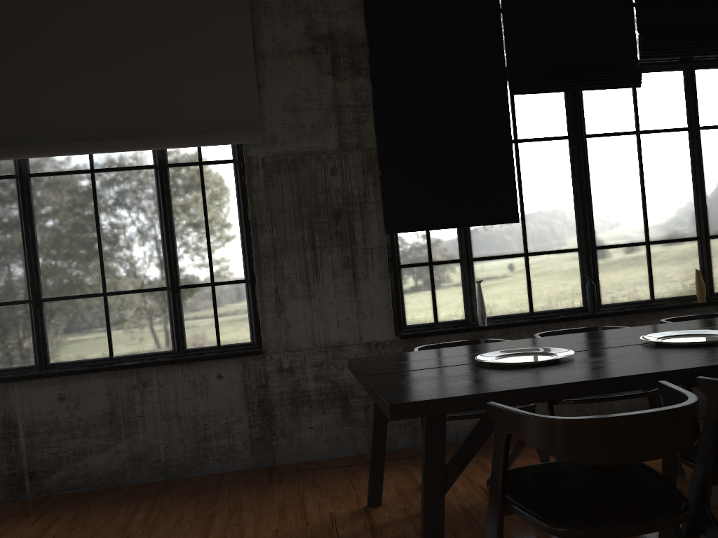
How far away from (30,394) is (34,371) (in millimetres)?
185

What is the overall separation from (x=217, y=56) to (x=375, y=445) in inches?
135

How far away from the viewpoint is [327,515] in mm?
4073

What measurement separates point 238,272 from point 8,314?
6.21ft

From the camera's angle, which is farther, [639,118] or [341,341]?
[639,118]

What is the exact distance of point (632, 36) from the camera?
5.69 m

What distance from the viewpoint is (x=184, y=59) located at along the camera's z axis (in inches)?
203

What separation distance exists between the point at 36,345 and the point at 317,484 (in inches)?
102

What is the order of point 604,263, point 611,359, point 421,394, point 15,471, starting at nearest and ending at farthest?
1. point 421,394
2. point 611,359
3. point 15,471
4. point 604,263

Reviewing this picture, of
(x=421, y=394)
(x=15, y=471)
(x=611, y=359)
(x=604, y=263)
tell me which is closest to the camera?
(x=421, y=394)

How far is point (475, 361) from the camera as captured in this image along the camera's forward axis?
11.5ft

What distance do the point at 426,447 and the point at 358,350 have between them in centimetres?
274

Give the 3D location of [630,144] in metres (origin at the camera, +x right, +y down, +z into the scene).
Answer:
(2.53, -1.35, 5.79)

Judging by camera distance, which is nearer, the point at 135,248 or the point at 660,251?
the point at 135,248

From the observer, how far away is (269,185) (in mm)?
5279

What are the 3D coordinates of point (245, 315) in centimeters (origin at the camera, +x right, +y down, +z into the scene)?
(-98, 23, 536)

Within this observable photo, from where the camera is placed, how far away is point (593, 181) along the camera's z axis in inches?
226

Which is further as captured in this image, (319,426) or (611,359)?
(319,426)

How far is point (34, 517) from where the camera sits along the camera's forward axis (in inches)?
180

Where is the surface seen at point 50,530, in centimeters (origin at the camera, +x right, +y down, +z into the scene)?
(-213, 166, 428)

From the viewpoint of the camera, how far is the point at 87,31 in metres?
5.05

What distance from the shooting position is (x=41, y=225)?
5153 millimetres

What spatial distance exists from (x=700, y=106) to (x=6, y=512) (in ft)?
22.8
